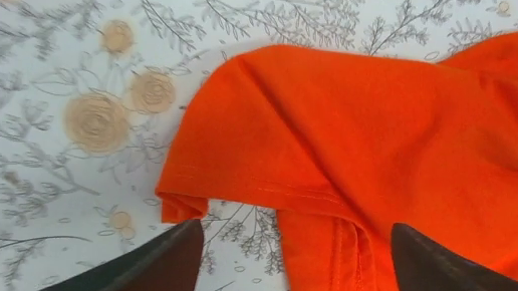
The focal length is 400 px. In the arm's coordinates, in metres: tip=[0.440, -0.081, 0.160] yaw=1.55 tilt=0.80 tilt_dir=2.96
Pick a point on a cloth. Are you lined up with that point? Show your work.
Cloth: at (493, 149)
Going straight down, the gripper lands at: (271, 196)
Offset right in the image ~ 0.155 m
Offset up in the image ~ 0.030 m
Image right, in the arm's axes = (cos(yaw), sin(yaw)) = (cos(1.55), sin(1.55)) = (0.021, 1.000)
Image up, in the arm's axes = (-sin(yaw), cos(yaw)) = (-1.000, 0.021)
Move = offset right * image right + offset up * image up = 0.155 * (0.021, 1.000) + 0.030 * (-1.000, 0.021) = (-0.027, 0.156) m
New position = tip + move = (0.440, -0.081) + (-0.027, 0.156) = (0.413, 0.075) m
Length of the move = sqrt((-0.027)**2 + 0.156**2) = 0.158 m
Lined up (within 0.02 m)? 0.158 >= 0.02, so no
